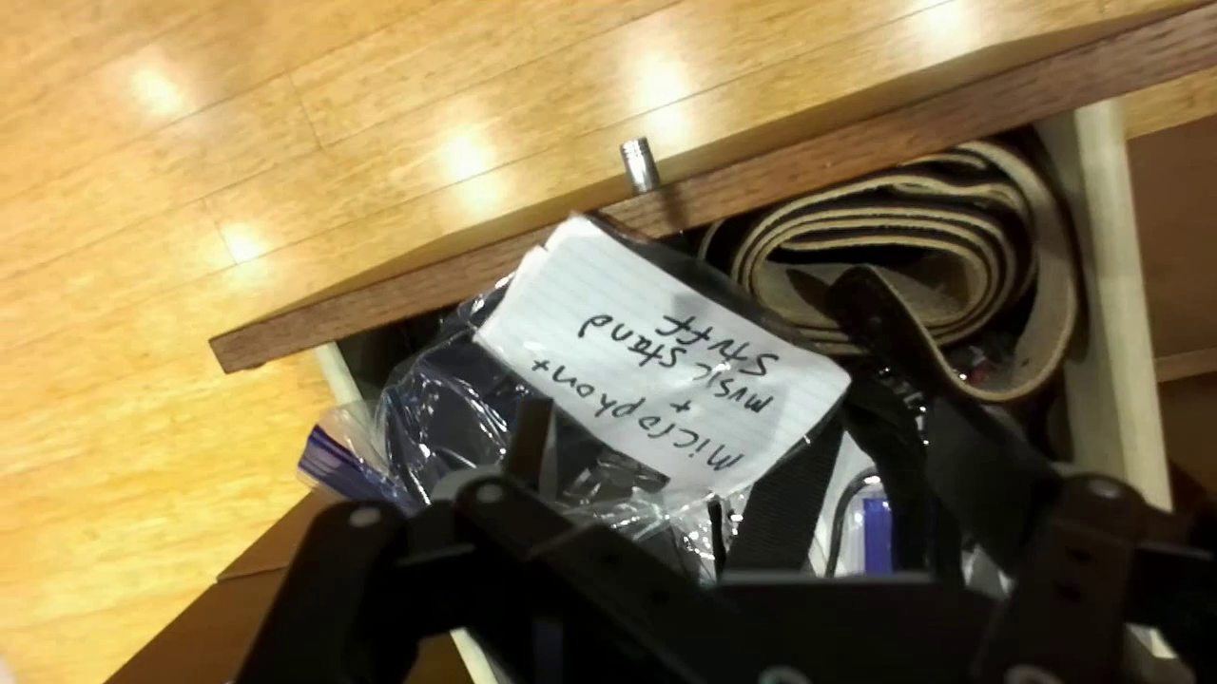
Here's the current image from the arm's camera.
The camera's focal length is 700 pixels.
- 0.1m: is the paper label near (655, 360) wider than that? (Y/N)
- N
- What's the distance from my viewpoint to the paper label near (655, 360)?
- 24.0cm
